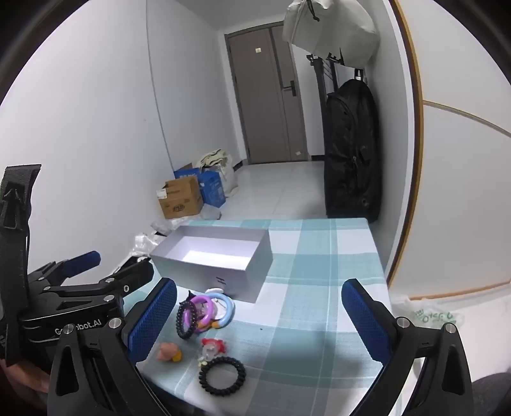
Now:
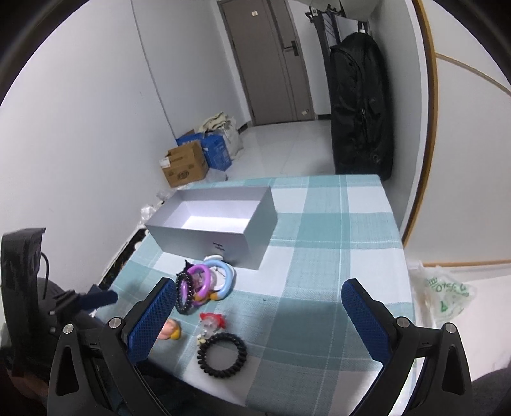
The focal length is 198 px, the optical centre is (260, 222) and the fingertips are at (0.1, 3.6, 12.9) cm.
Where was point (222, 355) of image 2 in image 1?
[223, 376]
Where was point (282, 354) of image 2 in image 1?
[277, 375]
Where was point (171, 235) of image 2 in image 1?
[173, 266]
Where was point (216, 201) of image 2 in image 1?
[216, 239]
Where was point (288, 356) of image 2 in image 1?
[283, 377]
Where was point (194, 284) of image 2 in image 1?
[197, 313]
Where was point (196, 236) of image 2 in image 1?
[198, 269]
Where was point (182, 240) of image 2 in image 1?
[184, 271]
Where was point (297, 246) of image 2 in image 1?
[291, 283]
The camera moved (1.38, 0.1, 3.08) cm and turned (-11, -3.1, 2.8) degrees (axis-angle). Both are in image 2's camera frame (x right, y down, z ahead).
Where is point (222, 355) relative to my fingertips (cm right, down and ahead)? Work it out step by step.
Match in image 1: (223, 376)
Lens distortion: too large to triangulate
Depth ≈ 16.2 cm
Right of the camera ≈ -3.8 cm
Down from the camera ≈ 13.3 cm
From the fingertips = (right, down, depth) - fingertips = (-3.8, 13.3, 16.2) - (0.1, 3.6, 12.9) = (-3.9, 9.7, 3.3) cm
Would the fingertips close on that exact spot? no
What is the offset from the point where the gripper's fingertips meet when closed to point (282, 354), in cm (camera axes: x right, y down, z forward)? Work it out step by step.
Match in image 1: (277, 375)
Lens distortion: too large to triangulate
Depth ≈ 15.3 cm
Right of the camera ≈ 2.0 cm
Down from the camera ≈ 12.3 cm
From the fingertips = (right, down, depth) - fingertips = (2.0, 12.3, 15.3) - (0.1, 3.6, 12.9) = (1.9, 8.7, 2.4) cm
Would the fingertips close on that exact spot? no
